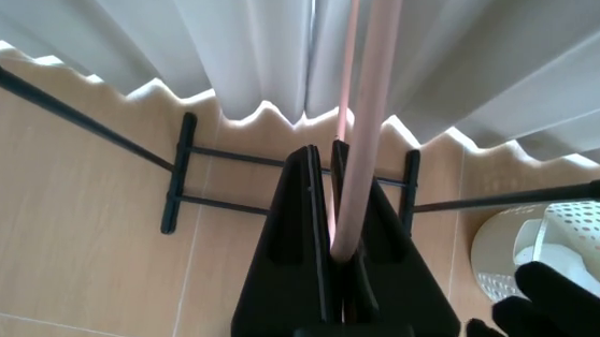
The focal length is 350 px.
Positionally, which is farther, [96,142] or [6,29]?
[96,142]

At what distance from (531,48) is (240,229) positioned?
2.989 feet

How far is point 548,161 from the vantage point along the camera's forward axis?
48.10 inches

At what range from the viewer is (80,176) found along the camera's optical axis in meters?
1.17

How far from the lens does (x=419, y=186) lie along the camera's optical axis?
3.919 feet

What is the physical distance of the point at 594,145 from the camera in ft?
3.22

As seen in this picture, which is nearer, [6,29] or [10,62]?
[6,29]

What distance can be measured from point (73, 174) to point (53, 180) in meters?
0.07

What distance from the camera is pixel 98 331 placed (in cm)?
109.3

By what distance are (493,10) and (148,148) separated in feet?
3.47

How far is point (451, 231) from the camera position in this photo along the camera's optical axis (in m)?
1.17

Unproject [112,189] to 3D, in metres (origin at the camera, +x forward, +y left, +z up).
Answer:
(1.169, 0.632, -0.070)

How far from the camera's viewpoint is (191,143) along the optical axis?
3.921 feet

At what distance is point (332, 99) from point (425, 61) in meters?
0.33

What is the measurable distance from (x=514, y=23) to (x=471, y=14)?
0.07 metres

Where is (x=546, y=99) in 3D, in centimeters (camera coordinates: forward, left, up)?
(83.5, -58.9, 16.6)

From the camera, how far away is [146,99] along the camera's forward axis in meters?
1.22

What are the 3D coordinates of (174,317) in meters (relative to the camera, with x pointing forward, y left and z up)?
(1.107, 0.401, -0.476)

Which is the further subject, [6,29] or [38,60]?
[38,60]

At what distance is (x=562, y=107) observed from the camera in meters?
0.83

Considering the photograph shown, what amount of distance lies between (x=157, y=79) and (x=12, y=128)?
0.53 metres
